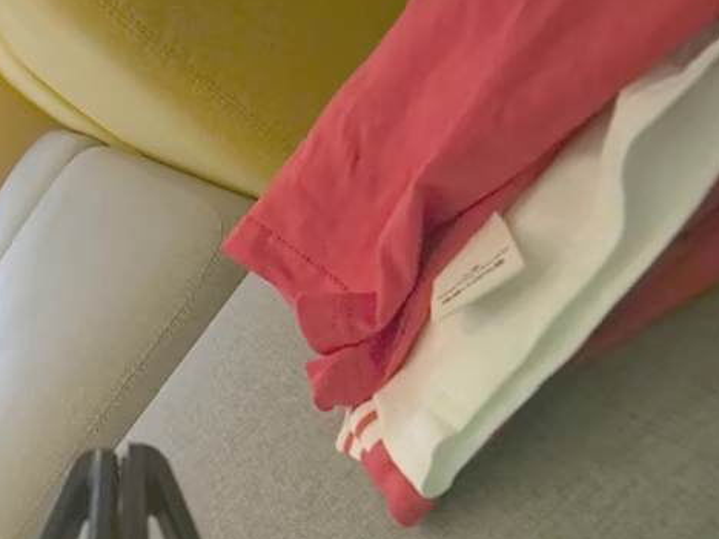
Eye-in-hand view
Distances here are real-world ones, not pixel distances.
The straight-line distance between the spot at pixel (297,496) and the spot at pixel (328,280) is 8cm.
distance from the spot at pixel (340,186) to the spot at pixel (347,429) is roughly 9cm
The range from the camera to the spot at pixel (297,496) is 27cm.
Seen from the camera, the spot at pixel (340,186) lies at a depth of 29cm.
